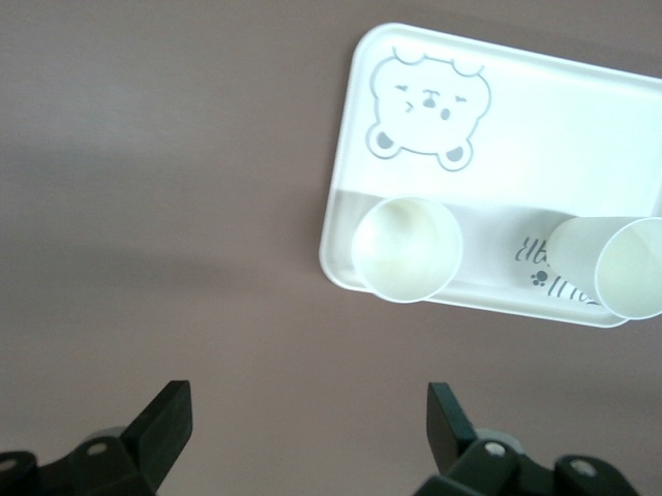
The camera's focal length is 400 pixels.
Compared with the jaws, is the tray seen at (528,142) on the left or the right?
Right
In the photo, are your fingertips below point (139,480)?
No
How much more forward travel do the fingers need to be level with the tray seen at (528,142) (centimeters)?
About 19.6 centimeters
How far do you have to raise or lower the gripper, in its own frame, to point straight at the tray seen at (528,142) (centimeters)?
Up: 14.2 centimeters
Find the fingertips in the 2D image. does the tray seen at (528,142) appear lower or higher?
Higher
